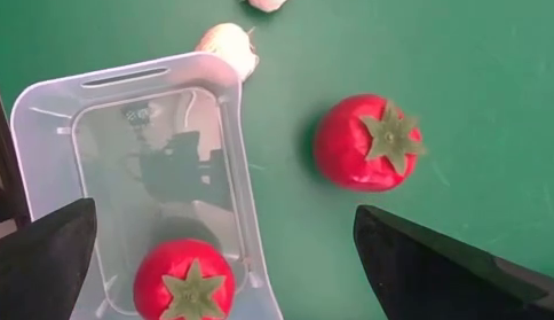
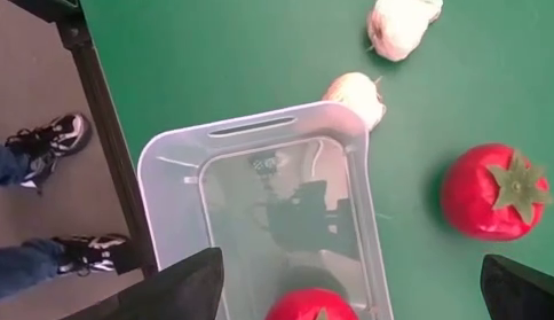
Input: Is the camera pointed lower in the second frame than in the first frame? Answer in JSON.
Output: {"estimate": "no"}
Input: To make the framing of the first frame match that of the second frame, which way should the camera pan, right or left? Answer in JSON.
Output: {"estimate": "left"}
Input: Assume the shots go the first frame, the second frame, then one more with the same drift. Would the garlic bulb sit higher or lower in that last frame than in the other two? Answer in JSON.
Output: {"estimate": "lower"}
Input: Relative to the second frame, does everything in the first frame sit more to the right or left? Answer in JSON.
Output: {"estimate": "left"}
